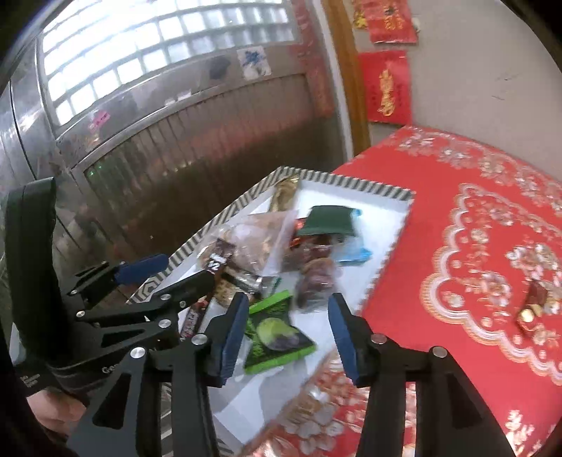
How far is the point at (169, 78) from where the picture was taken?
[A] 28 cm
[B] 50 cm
[A] 28 cm
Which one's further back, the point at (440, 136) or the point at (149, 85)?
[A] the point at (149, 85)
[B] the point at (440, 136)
[B] the point at (440, 136)
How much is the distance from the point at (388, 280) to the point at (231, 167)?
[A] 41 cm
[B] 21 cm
[A] 41 cm
